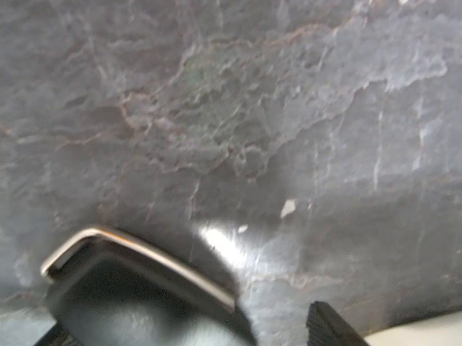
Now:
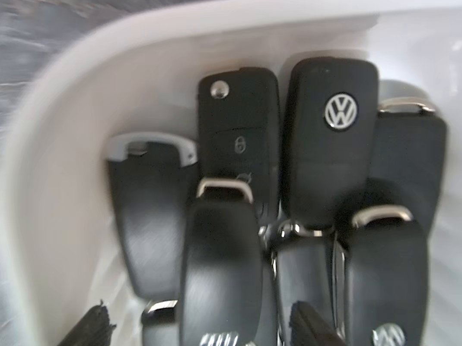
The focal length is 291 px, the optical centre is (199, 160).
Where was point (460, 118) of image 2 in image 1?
out of view
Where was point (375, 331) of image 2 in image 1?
out of view
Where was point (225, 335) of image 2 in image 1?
out of view
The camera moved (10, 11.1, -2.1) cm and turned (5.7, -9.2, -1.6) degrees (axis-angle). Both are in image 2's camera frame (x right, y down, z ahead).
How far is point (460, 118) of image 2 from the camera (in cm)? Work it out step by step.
Same point in image 1: out of view, so can't triangulate
Estimated depth ≈ 11.1 cm
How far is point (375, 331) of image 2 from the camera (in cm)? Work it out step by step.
Same point in image 1: out of view, so can't triangulate
Estimated depth ≈ 11.8 cm
